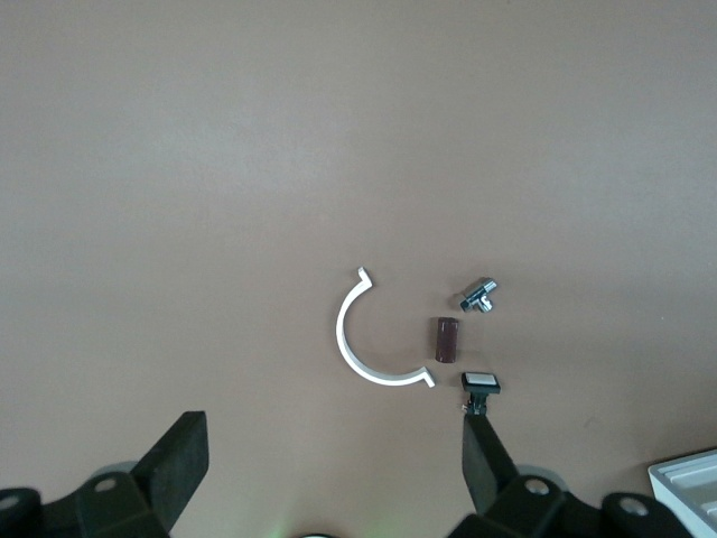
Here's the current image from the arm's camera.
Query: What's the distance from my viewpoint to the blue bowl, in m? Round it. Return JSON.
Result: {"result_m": null}
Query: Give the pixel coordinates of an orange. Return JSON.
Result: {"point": null}
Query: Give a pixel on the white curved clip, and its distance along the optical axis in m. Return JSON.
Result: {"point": [346, 352], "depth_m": 0.63}
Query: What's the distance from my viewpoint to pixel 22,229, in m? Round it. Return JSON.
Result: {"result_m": 0.65}
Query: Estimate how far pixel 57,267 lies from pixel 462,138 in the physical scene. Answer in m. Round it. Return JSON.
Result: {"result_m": 0.63}
